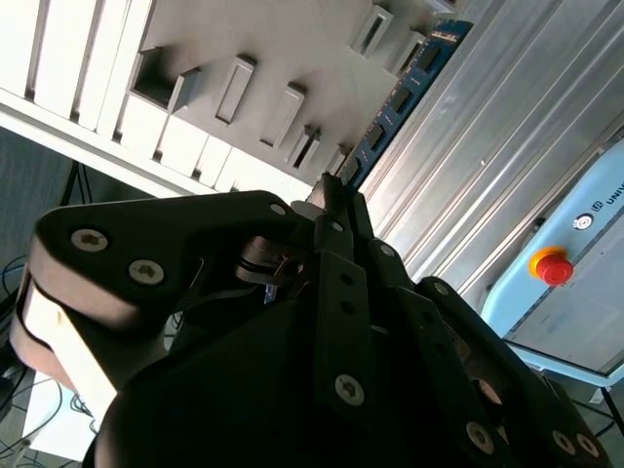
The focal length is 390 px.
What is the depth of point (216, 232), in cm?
9.8
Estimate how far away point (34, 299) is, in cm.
7.7
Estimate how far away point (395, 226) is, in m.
0.40
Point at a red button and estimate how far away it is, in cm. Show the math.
Pixel: (556, 270)
Edges: (543, 258), (566, 281)
Size in the image = sqrt((566 - 543)**2 + (281 - 258)**2) = 33 px
Physical size ~ 3.0 cm
Distance from the camera = focal length * physical size / size in the image = 390 * 3.0 / 33 = 35.5 cm
